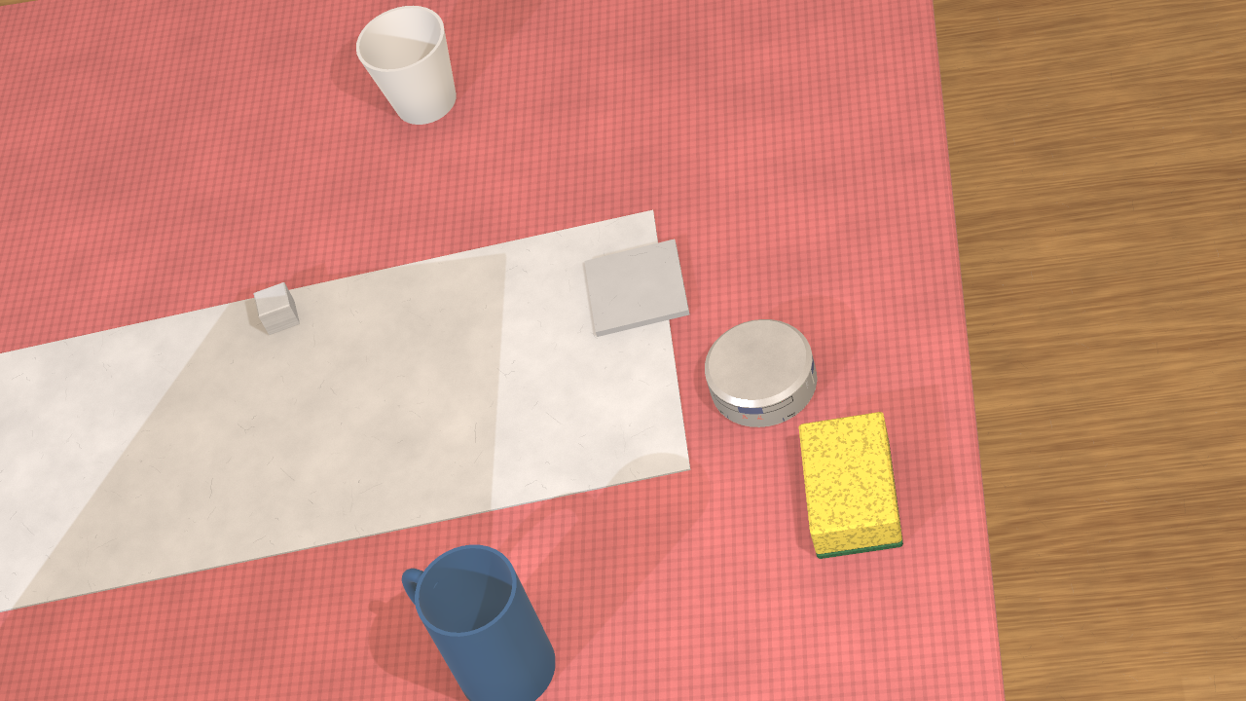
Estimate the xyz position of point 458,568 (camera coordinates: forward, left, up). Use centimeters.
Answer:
(153.3, 11.8, -15.6)

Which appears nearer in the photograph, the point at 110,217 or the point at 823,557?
the point at 823,557

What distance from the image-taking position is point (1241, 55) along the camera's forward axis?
8.467 ft

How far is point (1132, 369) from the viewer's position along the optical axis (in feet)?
7.696

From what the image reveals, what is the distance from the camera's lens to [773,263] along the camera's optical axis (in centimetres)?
176.2

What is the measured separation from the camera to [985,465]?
231.2 cm

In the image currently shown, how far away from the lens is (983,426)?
2343mm

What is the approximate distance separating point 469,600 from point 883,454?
1.061 feet

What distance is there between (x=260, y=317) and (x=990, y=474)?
2.868 ft

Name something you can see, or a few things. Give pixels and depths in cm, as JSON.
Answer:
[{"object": "cup", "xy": [410, 62], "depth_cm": 196.3}, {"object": "cube", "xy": [276, 309], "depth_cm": 181.0}]

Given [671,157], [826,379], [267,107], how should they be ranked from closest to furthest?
[826,379], [671,157], [267,107]

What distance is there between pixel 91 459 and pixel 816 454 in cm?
62.3

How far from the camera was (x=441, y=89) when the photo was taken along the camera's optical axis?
6.303 ft

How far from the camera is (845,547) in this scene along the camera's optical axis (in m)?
1.571

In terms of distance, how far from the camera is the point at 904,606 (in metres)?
1.545

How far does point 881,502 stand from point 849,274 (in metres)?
0.251

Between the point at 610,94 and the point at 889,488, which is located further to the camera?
the point at 610,94

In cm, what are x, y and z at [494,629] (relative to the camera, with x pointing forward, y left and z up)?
(147.9, 8.9, -19.3)
